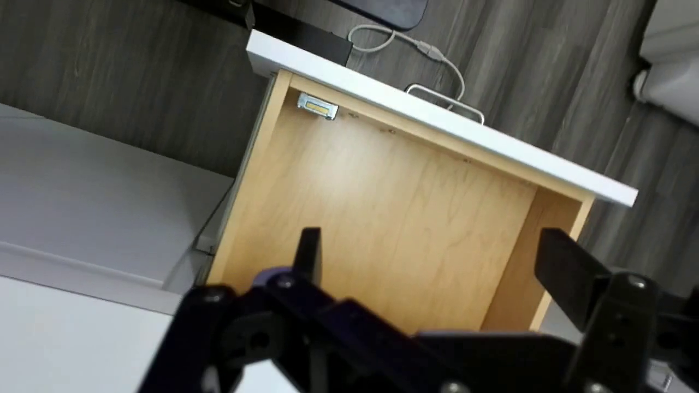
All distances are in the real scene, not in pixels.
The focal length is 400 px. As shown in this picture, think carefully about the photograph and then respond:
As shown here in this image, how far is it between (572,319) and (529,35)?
131.4cm

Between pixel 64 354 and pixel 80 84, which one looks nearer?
pixel 64 354

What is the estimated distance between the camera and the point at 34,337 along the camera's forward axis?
29.8cm

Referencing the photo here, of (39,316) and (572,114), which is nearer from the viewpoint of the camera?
(39,316)

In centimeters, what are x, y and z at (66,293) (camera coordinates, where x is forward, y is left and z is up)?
(29.6, 21.1, -7.1)

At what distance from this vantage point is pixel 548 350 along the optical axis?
3.56 inches

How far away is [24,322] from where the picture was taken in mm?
294

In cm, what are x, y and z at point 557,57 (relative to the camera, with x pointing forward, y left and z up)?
(126.5, -64.6, 44.6)

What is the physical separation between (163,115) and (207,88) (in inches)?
5.34

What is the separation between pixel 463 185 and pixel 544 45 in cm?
97.8

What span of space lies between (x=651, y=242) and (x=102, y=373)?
1.74 m

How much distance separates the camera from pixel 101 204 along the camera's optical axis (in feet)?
1.64

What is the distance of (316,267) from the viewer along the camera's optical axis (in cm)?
13.2

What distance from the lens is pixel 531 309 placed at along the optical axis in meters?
0.50

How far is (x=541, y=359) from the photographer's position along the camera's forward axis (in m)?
0.09

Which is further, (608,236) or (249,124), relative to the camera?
(608,236)

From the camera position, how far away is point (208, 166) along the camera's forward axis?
1100 mm

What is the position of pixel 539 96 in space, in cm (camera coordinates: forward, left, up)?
(127.6, -59.5, 32.4)

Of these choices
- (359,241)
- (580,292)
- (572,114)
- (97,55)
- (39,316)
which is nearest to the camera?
(580,292)

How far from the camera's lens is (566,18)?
1.25m

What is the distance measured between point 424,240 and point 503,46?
3.108 ft

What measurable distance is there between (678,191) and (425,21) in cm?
112.9

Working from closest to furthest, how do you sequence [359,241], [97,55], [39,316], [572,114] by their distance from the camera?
[39,316]
[359,241]
[97,55]
[572,114]
